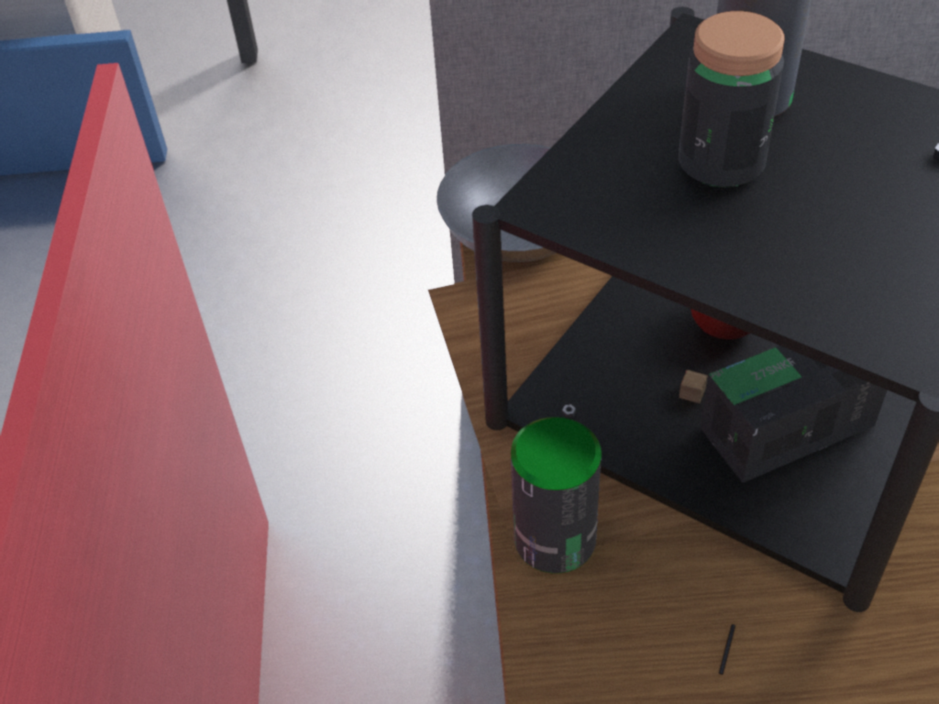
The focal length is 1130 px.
Check the photo: how much farther is the spot at <541, 381> than the can seen at <555, 493>? A rough figure will do. Answer: by 21 centimeters
Estimate depth: the spot at <309, 45>. A rough figure will do. Answer: It's roughly 253 centimeters from the lens.
If I'm looking through this camera, how far away is the box seen at <783, 410>? A rough figure will do. Answer: Close to 89 centimeters.
What depth would a depth sensor at the camera report for the cube seen at <693, 386>? A rough figure will do. Answer: Its depth is about 98 centimeters.
From the camera's viewpoint, is the spot at <621, 622> closer in than the spot at <493, 86>? Yes or no? Answer: yes
Checking: how far is the spot at <476, 551> from my camera right now? A rough figure will do. Answer: It's roughly 163 centimeters from the lens.
